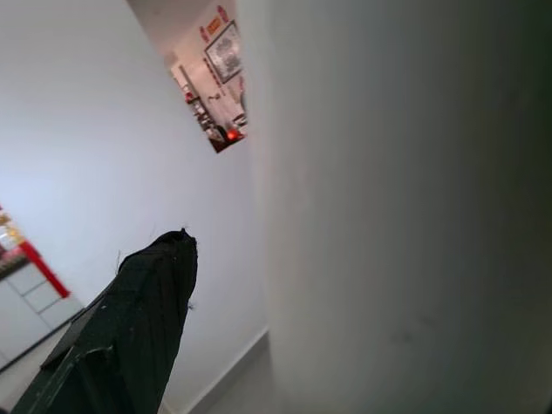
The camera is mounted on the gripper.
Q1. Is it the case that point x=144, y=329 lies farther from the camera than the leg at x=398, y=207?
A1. Yes

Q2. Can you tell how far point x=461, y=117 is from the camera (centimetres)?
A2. About 3.8 centimetres

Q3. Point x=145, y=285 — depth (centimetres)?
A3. About 7.3 centimetres

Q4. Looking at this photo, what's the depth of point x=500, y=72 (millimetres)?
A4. About 36 millimetres

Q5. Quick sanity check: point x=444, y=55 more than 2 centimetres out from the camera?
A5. Yes

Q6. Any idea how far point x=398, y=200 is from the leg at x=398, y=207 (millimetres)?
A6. About 1 millimetre

